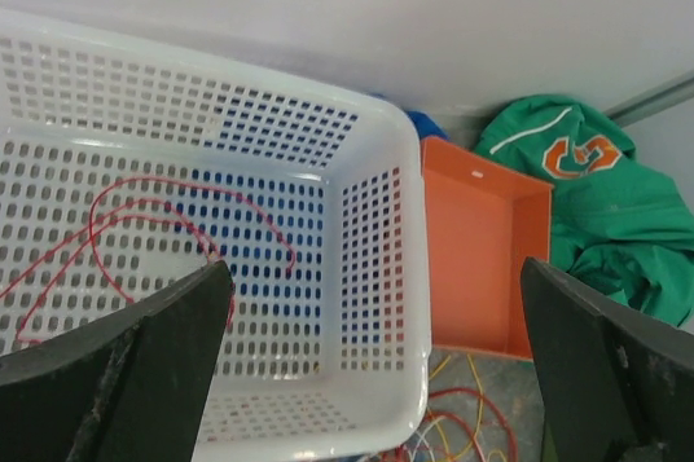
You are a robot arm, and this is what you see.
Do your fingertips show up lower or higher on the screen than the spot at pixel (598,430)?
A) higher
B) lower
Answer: A
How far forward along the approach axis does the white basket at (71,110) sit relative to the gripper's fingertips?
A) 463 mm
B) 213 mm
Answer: B
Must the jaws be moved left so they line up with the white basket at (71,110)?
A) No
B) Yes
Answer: B
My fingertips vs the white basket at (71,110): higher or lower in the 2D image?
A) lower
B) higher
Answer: A
